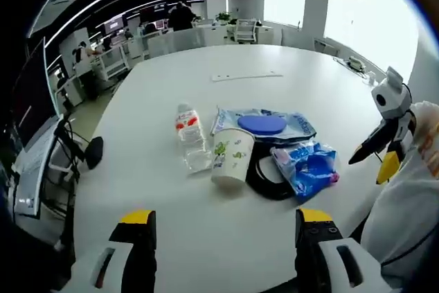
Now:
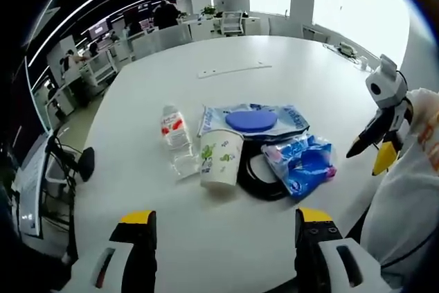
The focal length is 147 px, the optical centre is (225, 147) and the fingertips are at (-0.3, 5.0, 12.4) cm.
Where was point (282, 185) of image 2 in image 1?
[289, 186]
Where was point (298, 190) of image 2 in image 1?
[303, 191]
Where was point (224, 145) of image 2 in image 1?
[237, 143]
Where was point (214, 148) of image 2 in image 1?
[228, 145]
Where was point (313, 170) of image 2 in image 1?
[317, 174]
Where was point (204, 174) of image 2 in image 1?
[216, 169]
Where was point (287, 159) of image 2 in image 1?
[294, 160]
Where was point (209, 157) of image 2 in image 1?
[222, 153]
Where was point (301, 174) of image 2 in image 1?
[307, 176]
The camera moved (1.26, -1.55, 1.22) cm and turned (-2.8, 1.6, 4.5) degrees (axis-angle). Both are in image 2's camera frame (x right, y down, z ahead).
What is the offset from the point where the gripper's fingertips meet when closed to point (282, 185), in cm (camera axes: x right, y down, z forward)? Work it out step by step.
Same point in image 1: (289, 186)
Lens distortion: small
Corrected for the turn = (289, 186) rotated by (2.8, -1.6, -4.5) degrees = (286, 173)
Disparity in y = 173 - 185 = -12 px
Pixels from centre = 173 - 147 = 26 px
Depth = (focal length * move down - pixels from centre * move ahead) / disparity = (147 * (-1.55) - 26 * 1.22) / (-12) = (-227.85 - 31.72) / (-12) = -259.57 / (-12) = 21.6 cm
Right of the camera: about 9.1 cm
Down from the camera: about 6.2 cm
From the fingertips = (right, down, depth) - fingertips = (9.1, 6.2, 21.6) - (-0.3, 5.0, 12.4) = (9.4, 1.2, 9.2) cm
Would closing now pinch that exact spot? no
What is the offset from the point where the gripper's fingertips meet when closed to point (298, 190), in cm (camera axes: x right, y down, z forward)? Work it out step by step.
Same point in image 1: (303, 191)
Lens distortion: noticeable, but triangulation still works here
Corrected for the turn = (303, 191) rotated by (2.8, -1.6, -4.5) degrees = (300, 177)
Disparity in y = 177 - 190 = -13 px
Pixels from centre = 177 - 147 = 30 px
Depth = (focal length * move down - pixels from centre * move ahead) / disparity = (147 * (-1.55) - 30 * 1.22) / (-13) = (-227.85 - 36.6) / (-13) = -264.45 / (-13) = 20.3 cm
Right of the camera: about 11.3 cm
Down from the camera: about 6.9 cm
From the fingertips = (right, down, depth) - fingertips = (11.3, 6.9, 20.3) - (-0.3, 5.0, 12.4) = (11.6, 1.9, 7.9) cm
Would closing now pinch that exact spot? no
